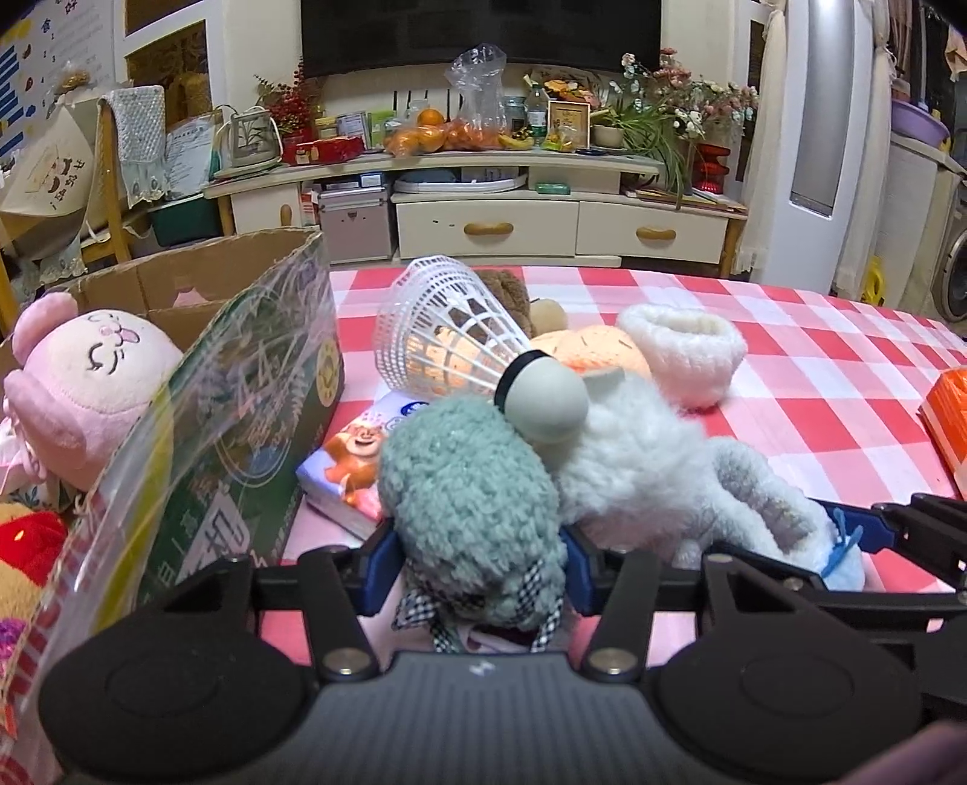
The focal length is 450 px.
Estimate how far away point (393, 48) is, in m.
0.979
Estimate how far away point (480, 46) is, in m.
0.969
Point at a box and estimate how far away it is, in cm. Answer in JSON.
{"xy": [242, 386], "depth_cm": 13.6}
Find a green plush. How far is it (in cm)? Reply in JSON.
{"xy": [468, 507], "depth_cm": 11.1}
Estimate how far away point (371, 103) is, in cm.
113.0
